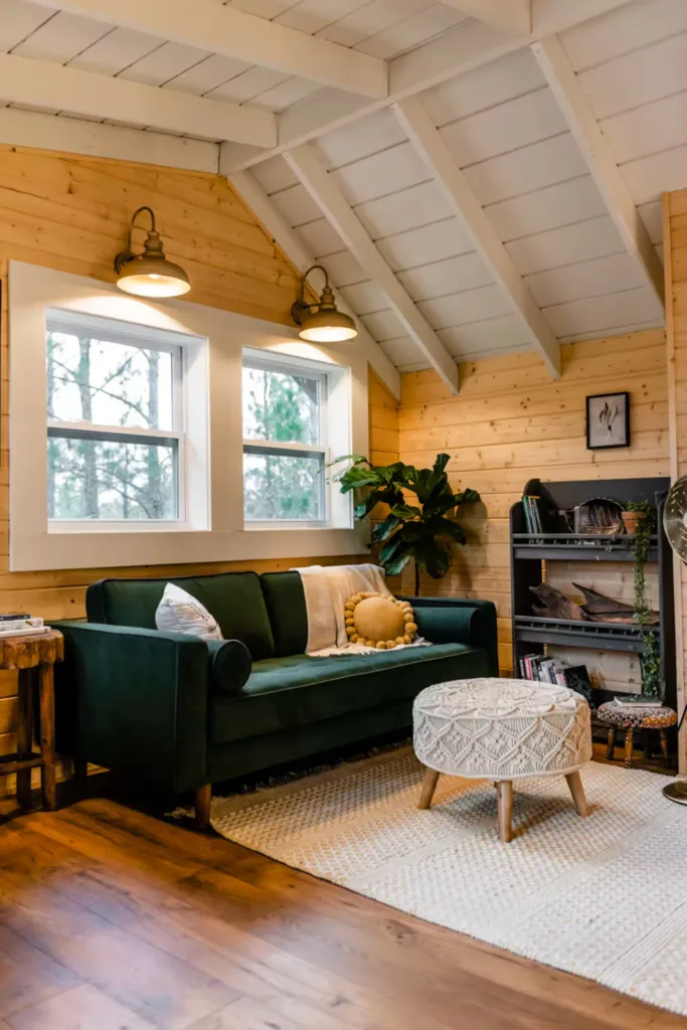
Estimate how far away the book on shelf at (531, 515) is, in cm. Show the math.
Edge pixels: (529, 494), (535, 535)
Physical size ≈ 21.1 cm
Size in pixels = sqrt((535 - 529)^2 + (535 - 494)^2) = 41 px
Focal length ≈ 840 px
Distance from the camera = focal length * physical size / size in pixels = 840 * 21.1 / 41 = 432.3 cm
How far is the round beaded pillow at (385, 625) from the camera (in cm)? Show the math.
Edge pixels: (344, 622), (416, 622)
Physical size ≈ 35.0 cm
Size in pixels = 416 - 344 = 72 px
Distance from the camera = focal length * physical size / size in pixels = 840 * 35.0 / 72 = 408.3 cm
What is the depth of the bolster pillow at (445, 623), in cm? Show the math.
Edge pixels: (416, 621), (486, 623)
Physical size ≈ 34.1 cm
Size in pixels = sqrt((486 - 416)^2 + (623 - 621)^2) = 70 px
Distance from the camera = focal length * physical size / size in pixels = 840 * 34.1 / 70 = 409.2 cm
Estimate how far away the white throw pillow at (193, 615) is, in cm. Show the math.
Edge pixels: (155, 612), (223, 637)
Physical size ≈ 28.6 cm
Size in pixels = sqrt((223 - 155)^2 + (637 - 612)^2) = 72 px
Distance from the camera = focal length * physical size / size in pixels = 840 * 28.6 / 72 = 333.7 cm
